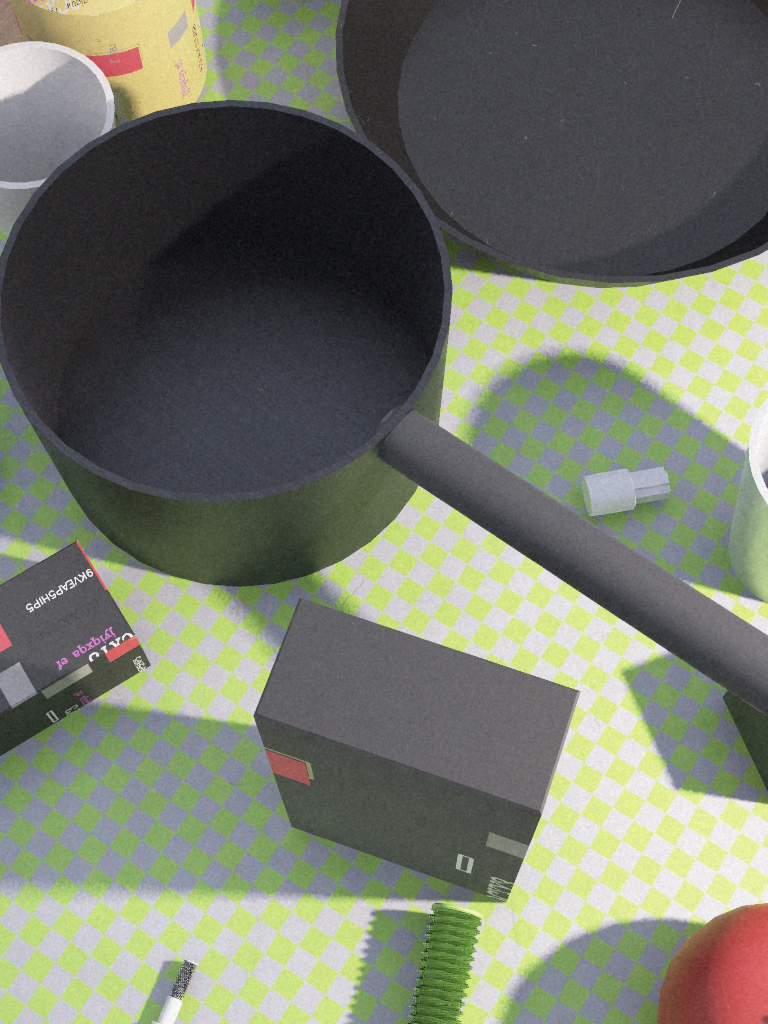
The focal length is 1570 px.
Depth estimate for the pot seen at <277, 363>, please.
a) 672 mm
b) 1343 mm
a) 672 mm
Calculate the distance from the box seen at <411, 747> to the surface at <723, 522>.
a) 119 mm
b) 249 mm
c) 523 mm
b) 249 mm
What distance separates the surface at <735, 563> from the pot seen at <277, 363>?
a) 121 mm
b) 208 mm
b) 208 mm
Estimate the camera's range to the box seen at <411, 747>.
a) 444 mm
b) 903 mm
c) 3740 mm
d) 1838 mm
a) 444 mm
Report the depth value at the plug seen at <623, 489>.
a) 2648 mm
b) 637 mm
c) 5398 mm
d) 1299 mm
b) 637 mm
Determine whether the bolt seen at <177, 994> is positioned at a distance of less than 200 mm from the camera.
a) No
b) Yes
a) No
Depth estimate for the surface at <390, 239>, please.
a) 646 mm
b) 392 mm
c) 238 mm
a) 646 mm
